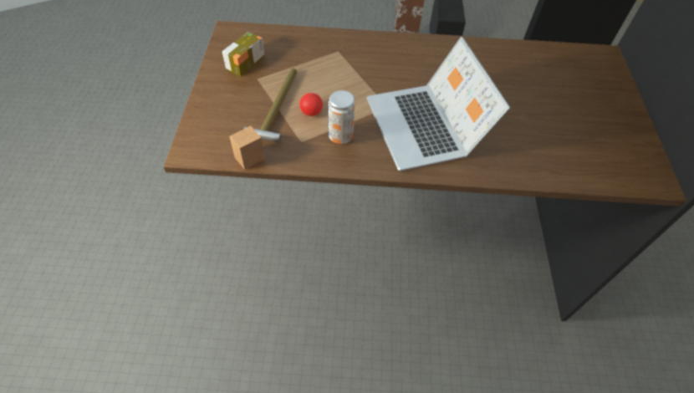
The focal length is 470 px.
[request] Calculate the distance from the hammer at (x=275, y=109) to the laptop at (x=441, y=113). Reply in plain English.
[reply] Straight-line distance, the hammer at (x=275, y=109) to the laptop at (x=441, y=113): 0.52 meters.
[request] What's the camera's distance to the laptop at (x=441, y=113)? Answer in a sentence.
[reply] In this image, the depth of the laptop at (x=441, y=113) is roughly 1.50 meters.
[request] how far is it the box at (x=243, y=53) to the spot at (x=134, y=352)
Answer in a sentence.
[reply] The box at (x=243, y=53) and the spot at (x=134, y=352) sit about 1.28 meters from each other.
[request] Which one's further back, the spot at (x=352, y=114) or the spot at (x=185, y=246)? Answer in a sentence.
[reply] For the spot at (x=352, y=114) versus the spot at (x=185, y=246), the deeper object is the spot at (x=185, y=246).
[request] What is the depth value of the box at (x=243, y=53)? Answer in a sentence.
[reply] From the lens, the box at (x=243, y=53) is about 1.54 meters away.
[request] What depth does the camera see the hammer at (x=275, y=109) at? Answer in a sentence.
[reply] The estimated depth of the hammer at (x=275, y=109) from the camera is 1.47 meters.
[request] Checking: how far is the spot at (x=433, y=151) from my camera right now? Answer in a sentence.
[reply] Measured from the camera, the spot at (x=433, y=151) is 1.40 meters away.
